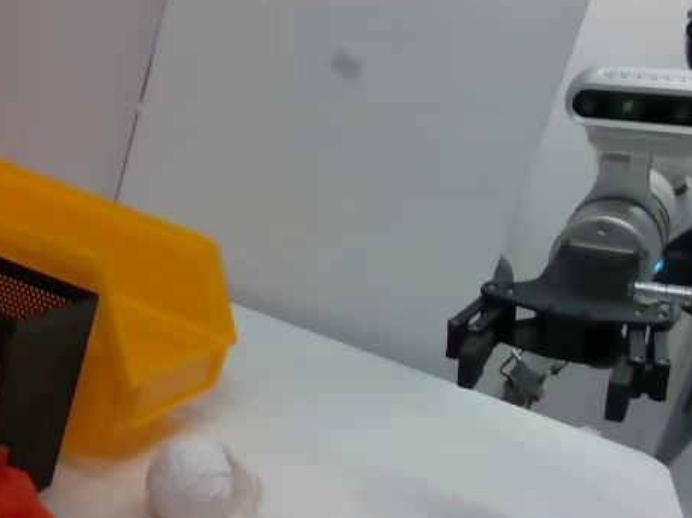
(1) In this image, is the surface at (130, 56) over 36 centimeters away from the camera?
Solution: yes
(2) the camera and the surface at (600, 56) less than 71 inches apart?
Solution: no
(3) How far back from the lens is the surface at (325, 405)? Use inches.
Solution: Roughly 28.7 inches.
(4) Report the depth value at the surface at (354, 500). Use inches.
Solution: Roughly 22.8 inches from the viewpoint.
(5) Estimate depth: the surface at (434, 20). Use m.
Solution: The depth is 0.889 meters.
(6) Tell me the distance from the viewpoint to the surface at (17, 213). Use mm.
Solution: Looks like 653 millimeters.
